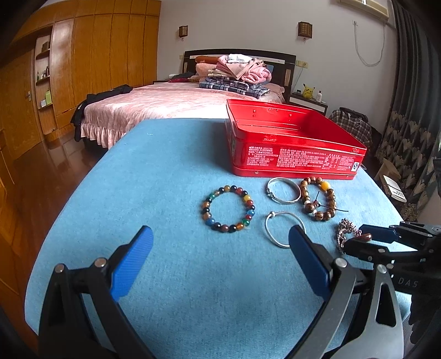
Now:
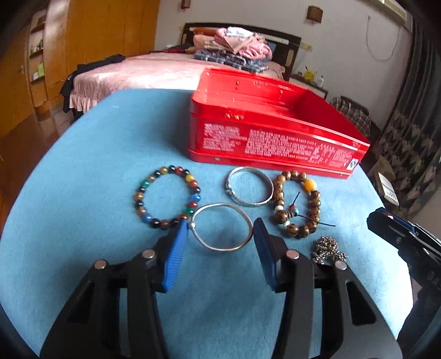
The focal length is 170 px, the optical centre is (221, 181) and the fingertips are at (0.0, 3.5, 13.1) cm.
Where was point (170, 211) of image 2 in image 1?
[234, 213]
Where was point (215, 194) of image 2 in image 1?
[261, 198]
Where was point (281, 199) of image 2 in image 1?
[307, 196]
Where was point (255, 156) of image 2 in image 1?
[283, 168]
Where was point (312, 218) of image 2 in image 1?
[331, 207]
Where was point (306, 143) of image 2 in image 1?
[319, 154]
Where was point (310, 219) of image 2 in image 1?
[330, 207]
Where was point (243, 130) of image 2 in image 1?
[275, 149]
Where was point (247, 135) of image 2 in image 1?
[278, 152]
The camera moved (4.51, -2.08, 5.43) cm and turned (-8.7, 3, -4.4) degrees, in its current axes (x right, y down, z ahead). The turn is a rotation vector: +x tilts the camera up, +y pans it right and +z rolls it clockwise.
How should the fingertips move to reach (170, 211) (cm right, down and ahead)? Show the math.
In image 1: (234, 213)
Lens distortion: small
With the camera's turn undone = (234, 213) rotated by (8.7, -3, 4.4) degrees = (223, 187)
Shift in x = 223 - 170 = 53 px
Pixels from centre = 223 - 221 = 2 px
Depth = (focal length * move right - pixels from centre * move ahead) / shift = (170 * 4.51 - 2 * 5.43) / 53 = (766.7 - 10.86) / 53 = 755.84 / 53 = 14.3 cm
Right of the camera ≈ -4.5 cm
Down from the camera ≈ 2.6 cm
Offset = (right, down, depth) - fingertips = (-4.5, 2.6, 14.3) - (0.0, 3.5, 13.1) = (-4.5, -0.9, 1.2) cm
Between the fingers? maybe
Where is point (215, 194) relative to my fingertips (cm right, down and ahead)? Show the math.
In image 1: (261, 198)
Lens distortion: small
With the camera's turn undone = (261, 198) rotated by (8.7, -3, 4.4) degrees = (251, 175)
Shift in x = 251 - 215 = 36 px
Pixels from centre = 251 - 221 = 30 px
Depth = (focal length * move right - pixels from centre * move ahead) / shift = (170 * 4.51 - 30 * 5.43) / 36 = (766.7 - 162.9) / 36 = 603.8 / 36 = 16.8 cm
Right of the camera = (x - centre x) * depth / focal length = (215 - 221) * 16.8 / 170 = -0.6 cm
Down from the camera = (y - centre y) * depth / focal length = (194 - 181) * 16.8 / 170 = 1.3 cm
Offset = (right, down, depth) - fingertips = (-0.6, 1.3, 16.8) - (0.0, 3.5, 13.1) = (-0.6, -2.2, 3.7) cm
Between the fingers? no
